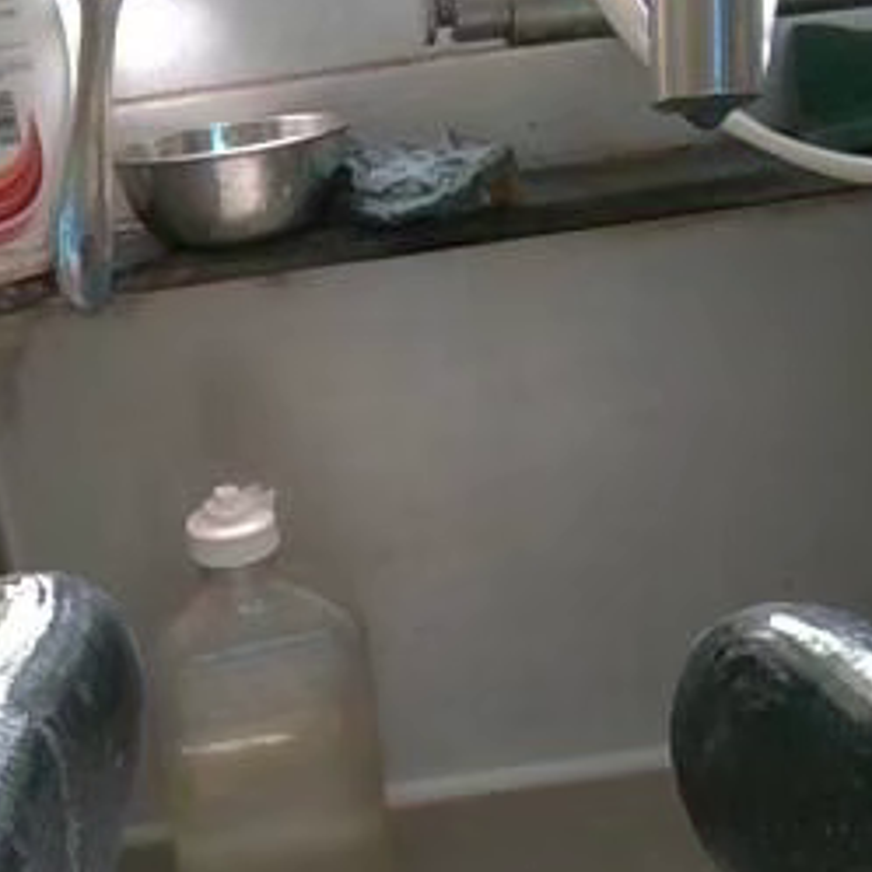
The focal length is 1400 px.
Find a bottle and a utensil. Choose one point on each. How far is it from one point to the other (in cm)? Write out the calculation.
Bottle: at (264, 667), depth ~ 47.9 cm
Utensil: at (239, 183), depth ~ 47.8 cm
Offset in the image plane ~ 16.6 cm
Depth offset = 47.9 - 47.8 = 0.1 cm
Distance = sqrt(offset in the image plane**2 + depth offset**2) = sqrt(16.6**2 + 0.1**2) = 16.6 cm
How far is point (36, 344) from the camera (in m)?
0.50
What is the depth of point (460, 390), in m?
0.52
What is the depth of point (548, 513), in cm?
54.0
